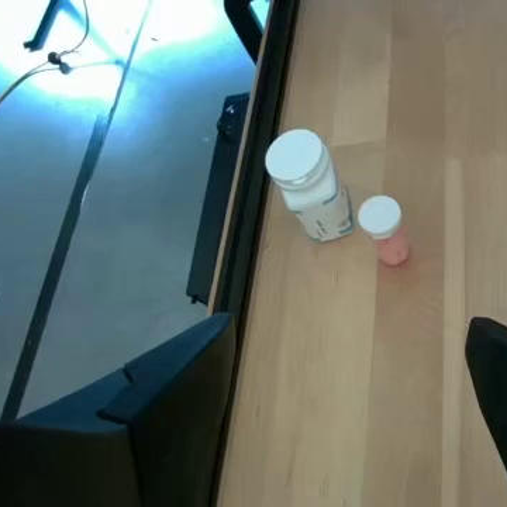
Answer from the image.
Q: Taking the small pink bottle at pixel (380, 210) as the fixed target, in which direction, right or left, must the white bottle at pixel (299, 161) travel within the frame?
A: right
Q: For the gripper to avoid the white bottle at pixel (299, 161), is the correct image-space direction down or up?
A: down
